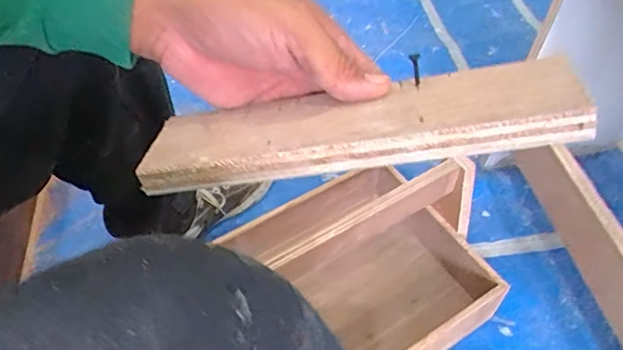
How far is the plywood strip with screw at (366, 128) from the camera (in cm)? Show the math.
Edge pixels: (143, 159), (592, 98)
Actual size ≈ 25.9 cm
Apparent size = √((592 − 143)² + (159 − 98)²) = 453 px
Focal length ≈ 530 px
Distance from the camera = focal length × actual size / apparent size = 530 × 25.9 / 453 = 30.3 cm
